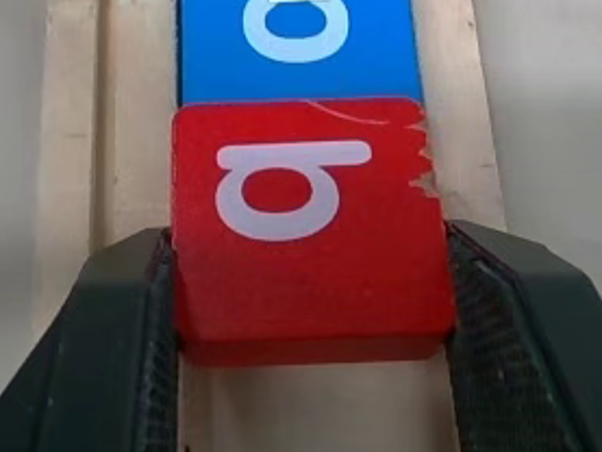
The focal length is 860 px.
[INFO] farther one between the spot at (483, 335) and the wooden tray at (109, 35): The wooden tray at (109, 35)
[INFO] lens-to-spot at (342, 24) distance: 11 centimeters
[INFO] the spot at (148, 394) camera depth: 7 centimeters
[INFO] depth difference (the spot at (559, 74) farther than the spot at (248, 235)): 4 centimeters
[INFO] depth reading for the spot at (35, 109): 12 centimeters
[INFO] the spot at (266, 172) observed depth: 10 centimeters
